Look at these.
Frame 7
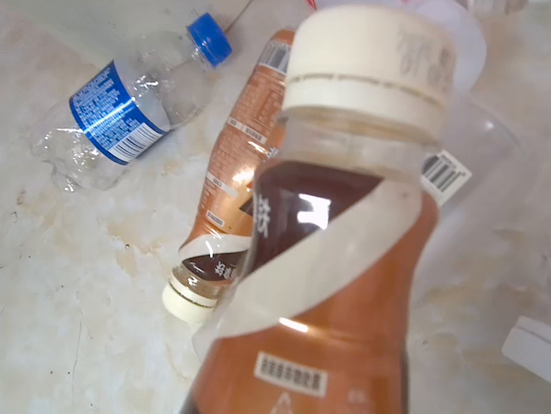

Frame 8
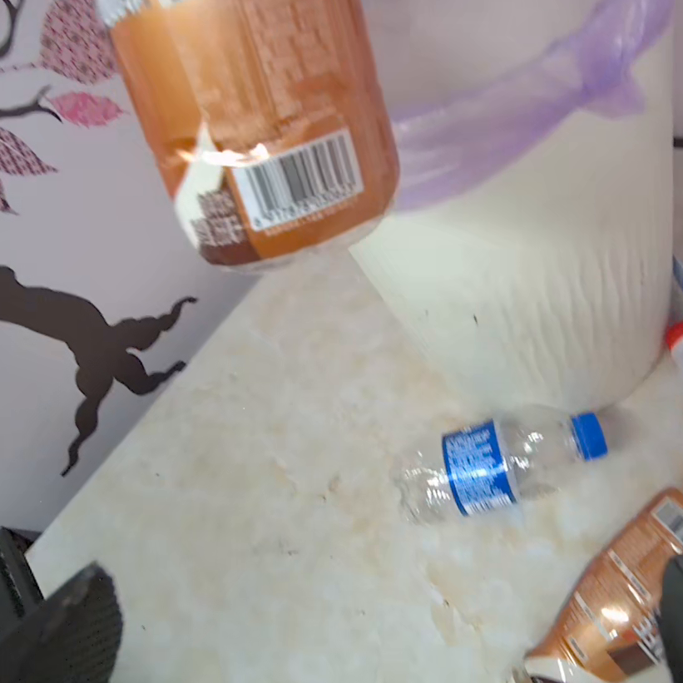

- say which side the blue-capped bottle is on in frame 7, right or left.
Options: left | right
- left
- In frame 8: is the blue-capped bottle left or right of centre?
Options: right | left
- right
